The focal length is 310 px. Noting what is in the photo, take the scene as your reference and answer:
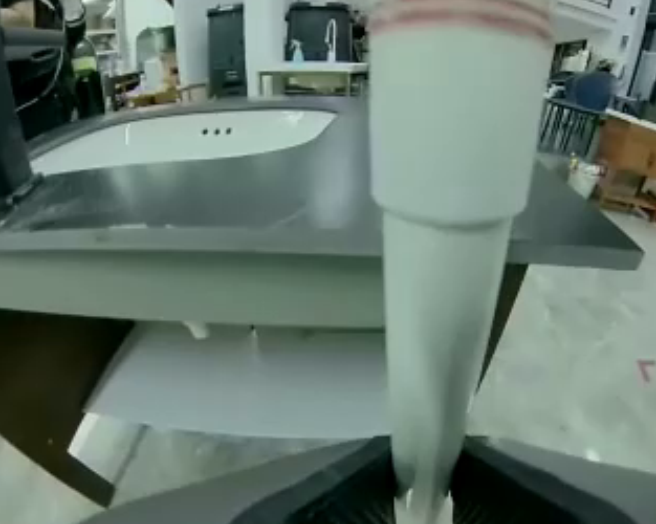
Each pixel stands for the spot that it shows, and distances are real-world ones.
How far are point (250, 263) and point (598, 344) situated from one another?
1325 mm

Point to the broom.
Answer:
(462, 66)

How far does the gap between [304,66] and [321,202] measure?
233.9 cm

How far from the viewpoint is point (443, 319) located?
68mm

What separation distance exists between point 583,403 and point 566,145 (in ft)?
9.131

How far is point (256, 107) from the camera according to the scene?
19.91 inches

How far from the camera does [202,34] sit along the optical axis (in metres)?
2.574

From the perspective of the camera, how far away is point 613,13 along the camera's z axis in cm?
405.0

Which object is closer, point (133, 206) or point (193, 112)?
point (133, 206)

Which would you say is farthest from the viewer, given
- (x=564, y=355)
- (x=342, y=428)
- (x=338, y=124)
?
(x=564, y=355)

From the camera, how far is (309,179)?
17.4 centimetres

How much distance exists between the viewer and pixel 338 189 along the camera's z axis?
6.34 inches

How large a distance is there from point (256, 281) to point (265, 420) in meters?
0.573

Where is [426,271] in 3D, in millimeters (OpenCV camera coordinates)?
(21, 2, 66)

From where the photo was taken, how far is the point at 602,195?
1855mm

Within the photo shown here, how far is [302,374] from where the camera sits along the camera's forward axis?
715mm

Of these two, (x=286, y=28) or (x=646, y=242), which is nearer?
(x=646, y=242)

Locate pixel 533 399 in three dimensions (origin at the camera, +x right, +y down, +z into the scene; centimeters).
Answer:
(60.7, 42.5, 77.4)
